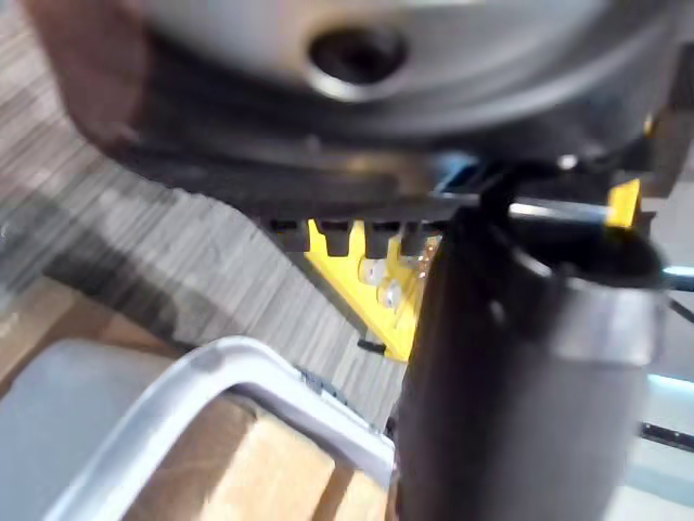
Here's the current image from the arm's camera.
please estimate depth for the surface at [37, 21]
a: 4.0 cm
b: 1.9 cm
a

please estimate depth for the surface at [325, 321]
a: 70.1 cm
b: 121.3 cm
b

please estimate depth for the surface at [548, 266]
a: 19.2 cm
b: 4.3 cm
c: 9.1 cm
d: 40.5 cm
b

please estimate depth for the surface at [566, 276]
a: 4.2 cm
b: 2.1 cm
c: 8.4 cm
a

please estimate depth for the surface at [120, 278]
a: 126.8 cm
b: 63.8 cm
c: 32.1 cm
b

please estimate depth for the surface at [169, 165]
a: 20.0 cm
b: 5.4 cm
c: 10.4 cm
b

Depth reading at the surface at [51, 91]?
a: 175.7 cm
b: 51.8 cm
c: 95.4 cm
d: 323.6 cm
b

